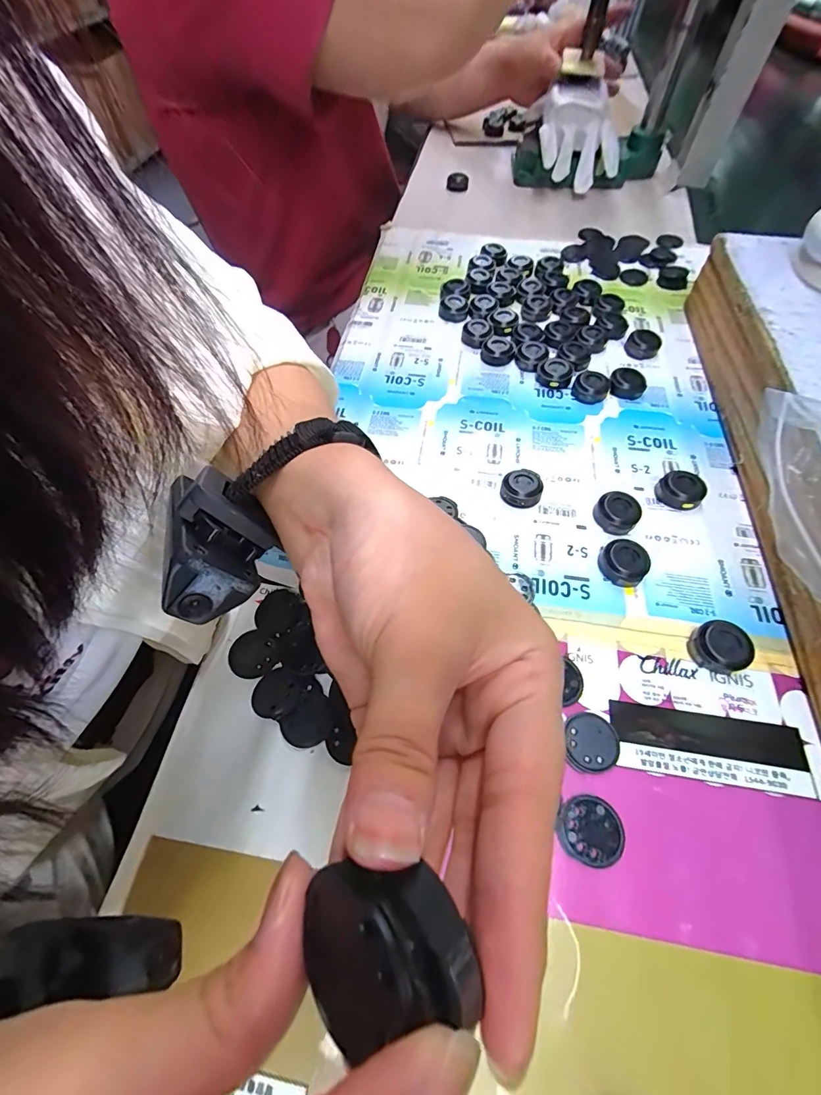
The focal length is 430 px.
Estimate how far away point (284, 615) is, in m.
0.27
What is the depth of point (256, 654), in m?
0.26
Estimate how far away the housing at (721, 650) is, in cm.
24.8
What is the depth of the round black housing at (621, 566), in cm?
28.0
